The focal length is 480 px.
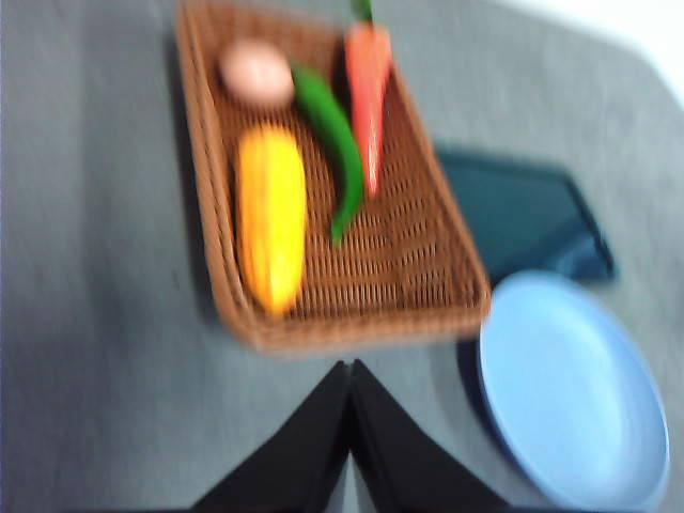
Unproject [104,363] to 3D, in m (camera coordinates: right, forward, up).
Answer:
(-0.137, 0.271, -0.059)

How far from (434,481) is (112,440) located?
23.8cm

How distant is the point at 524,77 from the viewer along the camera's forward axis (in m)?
0.69

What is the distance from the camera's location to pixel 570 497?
0.36m

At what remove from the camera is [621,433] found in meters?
0.43

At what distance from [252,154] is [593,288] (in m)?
0.39

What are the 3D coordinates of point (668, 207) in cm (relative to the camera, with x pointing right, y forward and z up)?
(45.4, 69.5, 7.0)

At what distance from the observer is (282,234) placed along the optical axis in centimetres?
30.5

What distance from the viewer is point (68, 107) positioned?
1.119ft

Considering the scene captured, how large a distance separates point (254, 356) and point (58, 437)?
11.2 cm

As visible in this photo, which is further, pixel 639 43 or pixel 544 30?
pixel 639 43

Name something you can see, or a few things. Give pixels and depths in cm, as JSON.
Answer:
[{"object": "carrot", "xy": [369, 90], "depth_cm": 41.1}, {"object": "green chili", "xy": [332, 150], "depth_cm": 39.7}, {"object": "egg", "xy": [258, 73], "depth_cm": 38.0}, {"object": "basket", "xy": [417, 305], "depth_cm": 36.3}]

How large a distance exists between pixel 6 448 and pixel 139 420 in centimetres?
6.0

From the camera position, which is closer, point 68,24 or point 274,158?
point 274,158

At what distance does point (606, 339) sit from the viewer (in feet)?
1.55

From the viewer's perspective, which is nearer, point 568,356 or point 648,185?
point 568,356

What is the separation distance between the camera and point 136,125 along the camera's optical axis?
35.9 cm

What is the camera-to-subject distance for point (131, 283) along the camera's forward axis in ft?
0.98
